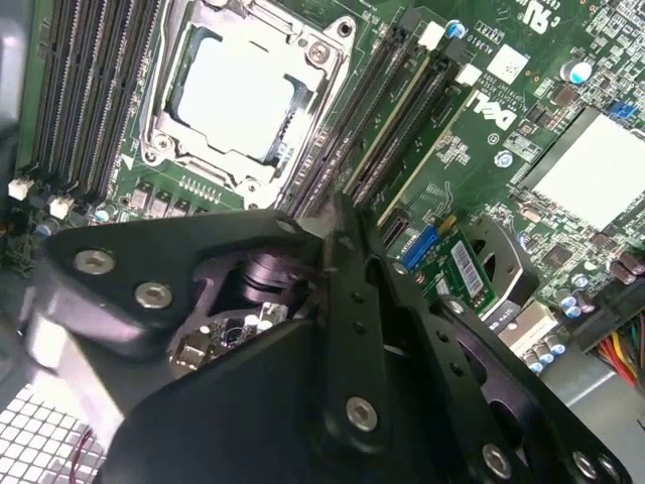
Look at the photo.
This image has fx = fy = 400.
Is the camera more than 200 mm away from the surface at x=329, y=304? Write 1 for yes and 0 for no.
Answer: 0
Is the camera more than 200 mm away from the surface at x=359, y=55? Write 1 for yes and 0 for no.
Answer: 0
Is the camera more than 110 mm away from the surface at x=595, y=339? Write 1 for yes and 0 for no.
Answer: 1
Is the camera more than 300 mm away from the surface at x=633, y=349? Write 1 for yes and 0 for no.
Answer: 0
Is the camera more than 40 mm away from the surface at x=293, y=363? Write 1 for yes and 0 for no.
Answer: 1
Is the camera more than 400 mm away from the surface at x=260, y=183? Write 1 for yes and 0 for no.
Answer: 0
